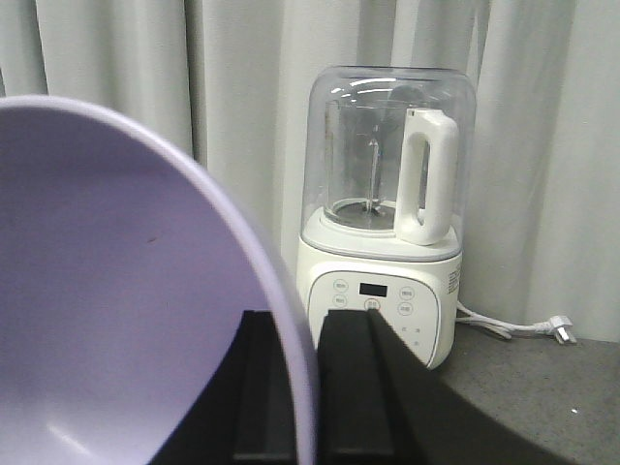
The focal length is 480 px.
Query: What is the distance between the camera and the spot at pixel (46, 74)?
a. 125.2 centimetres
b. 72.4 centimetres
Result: b
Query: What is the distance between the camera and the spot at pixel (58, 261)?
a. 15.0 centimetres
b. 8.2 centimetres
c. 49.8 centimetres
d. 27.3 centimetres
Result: a
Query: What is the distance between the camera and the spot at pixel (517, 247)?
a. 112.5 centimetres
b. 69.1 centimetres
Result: b
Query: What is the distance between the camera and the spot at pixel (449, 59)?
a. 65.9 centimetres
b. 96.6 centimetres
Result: a
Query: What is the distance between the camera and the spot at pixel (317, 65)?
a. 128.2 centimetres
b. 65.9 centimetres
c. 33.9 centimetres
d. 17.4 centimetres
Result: b
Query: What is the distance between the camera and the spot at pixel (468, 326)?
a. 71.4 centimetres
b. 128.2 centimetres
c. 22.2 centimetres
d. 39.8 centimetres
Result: a
